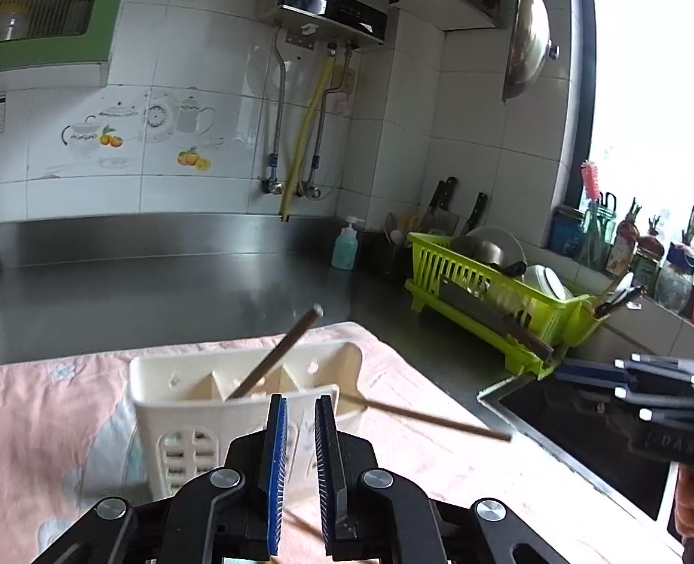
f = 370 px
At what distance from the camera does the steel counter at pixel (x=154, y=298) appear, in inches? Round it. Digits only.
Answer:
27
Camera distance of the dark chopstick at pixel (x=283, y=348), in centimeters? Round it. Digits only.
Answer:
21
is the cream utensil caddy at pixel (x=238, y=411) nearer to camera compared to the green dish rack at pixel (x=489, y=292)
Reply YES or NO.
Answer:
YES.
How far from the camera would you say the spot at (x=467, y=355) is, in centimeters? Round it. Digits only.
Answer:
72
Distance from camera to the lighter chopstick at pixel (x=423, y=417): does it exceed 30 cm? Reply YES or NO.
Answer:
YES.
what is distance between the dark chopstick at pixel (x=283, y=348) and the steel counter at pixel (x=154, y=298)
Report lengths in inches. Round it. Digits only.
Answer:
23
